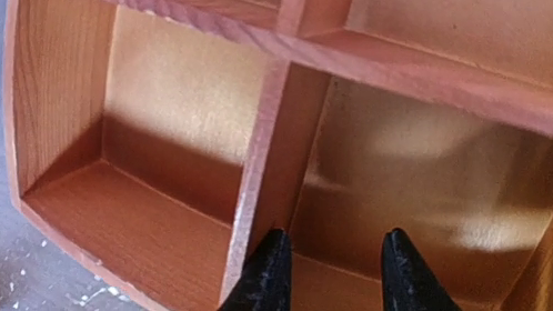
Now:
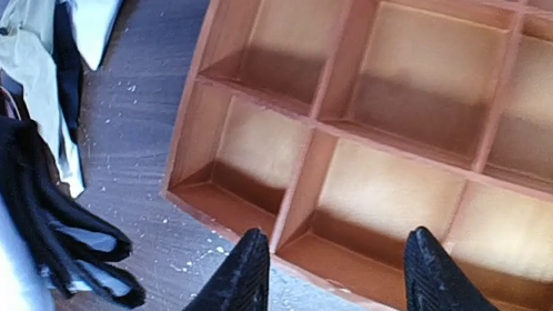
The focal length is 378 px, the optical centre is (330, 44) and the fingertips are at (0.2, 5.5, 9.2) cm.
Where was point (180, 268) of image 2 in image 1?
[77, 300]
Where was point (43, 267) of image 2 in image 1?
out of view
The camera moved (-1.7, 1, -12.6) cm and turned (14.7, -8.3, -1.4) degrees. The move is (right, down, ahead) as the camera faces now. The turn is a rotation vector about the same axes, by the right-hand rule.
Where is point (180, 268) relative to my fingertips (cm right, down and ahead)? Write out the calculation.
Same point in image 1: (77, 300)
Lens distortion: too large to triangulate
Estimated depth ~ 26.8 cm
Right of the camera ~ -12.9 cm
Down from the camera ~ 19.2 cm
Offset = (right, down, depth) - fingertips = (-12.9, 19.2, 26.8) - (0.2, 5.5, 9.2) = (-13.1, 13.7, 17.6) cm
Between the fingers? no
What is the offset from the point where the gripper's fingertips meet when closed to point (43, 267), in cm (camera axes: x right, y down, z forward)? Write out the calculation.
Same point in image 1: out of view, so can't triangulate
Estimated depth ~ 13.6 cm
Right of the camera ~ -15.3 cm
Down from the camera ~ 11.9 cm
Offset = (right, down, depth) - fingertips = (-15.3, 11.9, 13.6) - (0.2, 5.5, 9.2) = (-15.5, 6.4, 4.4) cm
Between the fingers? no
